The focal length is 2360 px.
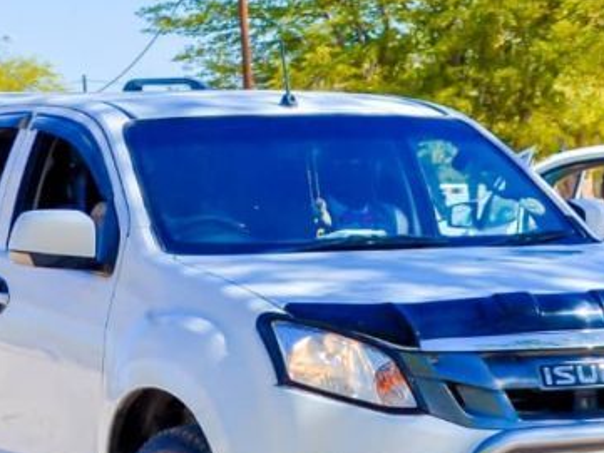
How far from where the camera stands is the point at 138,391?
717 centimetres

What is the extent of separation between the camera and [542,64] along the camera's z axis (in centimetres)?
4546

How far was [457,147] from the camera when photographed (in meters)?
8.45

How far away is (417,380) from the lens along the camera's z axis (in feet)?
21.2

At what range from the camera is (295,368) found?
6.54 meters

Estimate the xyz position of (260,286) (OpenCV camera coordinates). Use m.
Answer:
(-0.12, 0.17, 6.86)

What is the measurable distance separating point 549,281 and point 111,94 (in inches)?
88.2

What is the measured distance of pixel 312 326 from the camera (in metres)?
6.57

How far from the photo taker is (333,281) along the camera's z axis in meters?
6.92

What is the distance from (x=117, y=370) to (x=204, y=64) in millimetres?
41419

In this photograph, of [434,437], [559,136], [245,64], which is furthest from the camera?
[559,136]

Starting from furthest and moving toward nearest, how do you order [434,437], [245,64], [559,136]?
[559,136], [245,64], [434,437]

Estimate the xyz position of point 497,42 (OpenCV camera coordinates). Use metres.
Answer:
(3.76, -3.54, 45.50)

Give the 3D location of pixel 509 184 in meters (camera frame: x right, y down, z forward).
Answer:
(0.73, -0.15, 8.35)

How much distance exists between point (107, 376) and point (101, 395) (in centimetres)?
8

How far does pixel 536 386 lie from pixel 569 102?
39.6m

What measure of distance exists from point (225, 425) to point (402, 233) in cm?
147

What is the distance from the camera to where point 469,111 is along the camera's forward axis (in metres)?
45.3

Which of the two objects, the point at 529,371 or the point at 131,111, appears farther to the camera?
the point at 131,111

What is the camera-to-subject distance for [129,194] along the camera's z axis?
7657 mm

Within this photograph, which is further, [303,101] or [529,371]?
[303,101]

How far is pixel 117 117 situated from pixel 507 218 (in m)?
1.38
